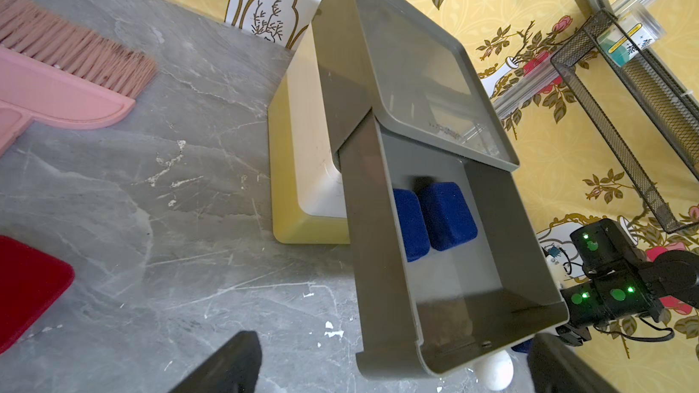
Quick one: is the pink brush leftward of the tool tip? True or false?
true
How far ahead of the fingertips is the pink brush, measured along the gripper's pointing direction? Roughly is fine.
9 inches along the approach axis.
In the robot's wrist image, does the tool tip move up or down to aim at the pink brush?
Up, in the camera frame.
